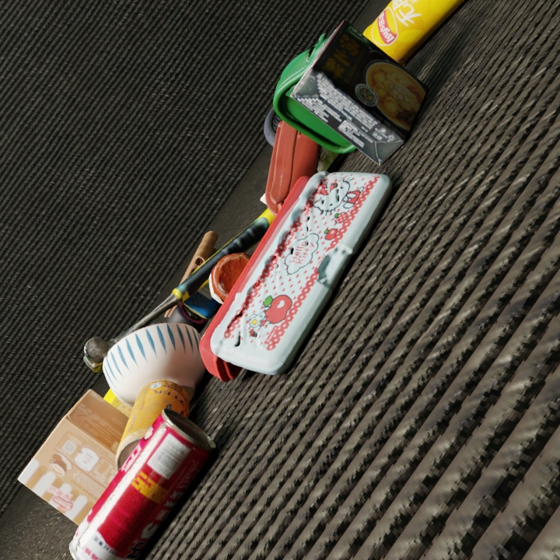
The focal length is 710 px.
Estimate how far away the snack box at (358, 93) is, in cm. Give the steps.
Edge pixels: (314, 56), (410, 131)
Real size across the view ≈ 12.2 cm
Apparent size = √((410 − 314)² + (131 − 56)²) = 122 px
Distance from the camera = focal length × real size / apparent size = 710 × 12.2 / 122 = 71.0 cm
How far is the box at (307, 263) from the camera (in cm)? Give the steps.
Edge pixels: (356, 172), (228, 380)
Real size across the view ≈ 21.1 cm
Apparent size = √((356 − 228)² + (380 − 172)²) = 244 px
Distance from the camera = focal length × real size / apparent size = 710 × 21.1 / 244 = 61.4 cm
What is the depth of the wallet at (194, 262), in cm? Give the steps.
Edge pixels: (213, 231), (167, 318)
Real size across the view ≈ 14.4 cm
Apparent size = √((213 − 167)² + (318 − 231)²) = 98 px
Distance from the camera = focal length × real size / apparent size = 710 × 14.4 / 98 = 104.3 cm
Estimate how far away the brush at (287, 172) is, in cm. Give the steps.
Edge pixels: (291, 127), (274, 213)
Real size across the view ≈ 11.2 cm
Apparent size = √((291 − 274)² + (213 − 127)²) = 88 px
Distance from the camera = focal length × real size / apparent size = 710 × 11.2 / 88 = 90.4 cm
